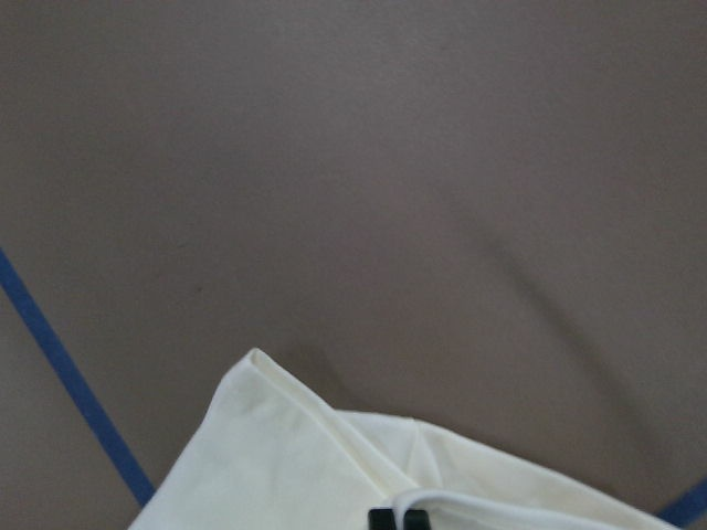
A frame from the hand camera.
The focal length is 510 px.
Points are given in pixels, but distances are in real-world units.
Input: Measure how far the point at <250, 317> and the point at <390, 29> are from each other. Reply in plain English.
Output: The estimated distance from the point at <390, 29> to the point at <250, 317> is 145 mm.
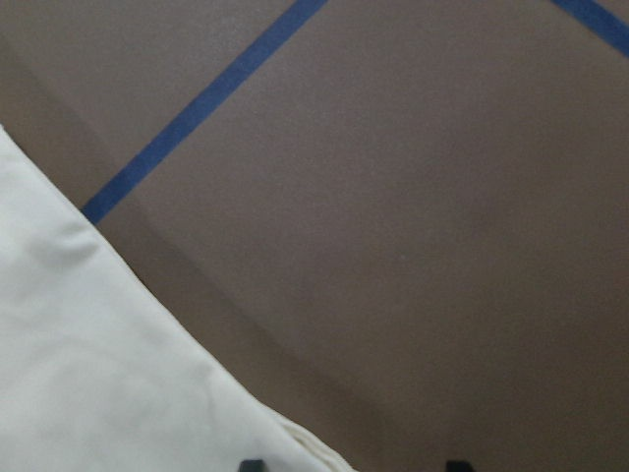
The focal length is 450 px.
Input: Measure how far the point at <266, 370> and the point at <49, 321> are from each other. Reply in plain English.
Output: The estimated distance from the point at <49, 321> to the point at <266, 370> is 84 mm.
